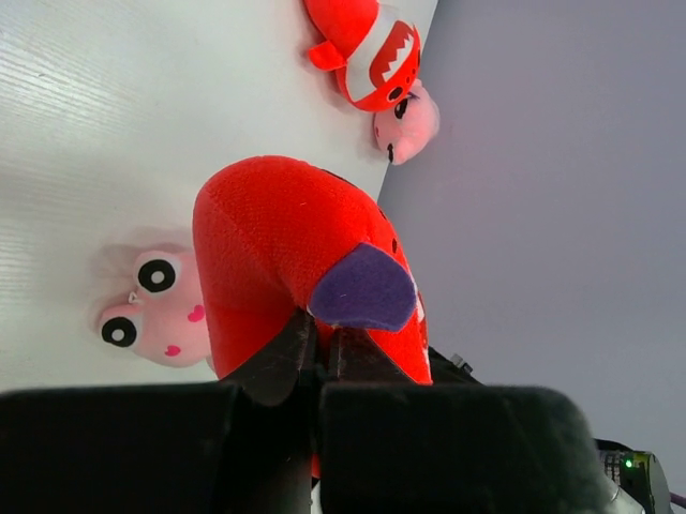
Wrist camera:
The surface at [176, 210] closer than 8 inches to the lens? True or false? false
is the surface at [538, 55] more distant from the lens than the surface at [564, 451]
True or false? true
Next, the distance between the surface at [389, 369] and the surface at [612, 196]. approximately 26.4 inches
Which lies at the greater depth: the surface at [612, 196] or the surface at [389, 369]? the surface at [612, 196]
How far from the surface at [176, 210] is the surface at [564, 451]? approximately 16.3 inches
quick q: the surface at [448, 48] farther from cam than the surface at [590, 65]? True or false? true
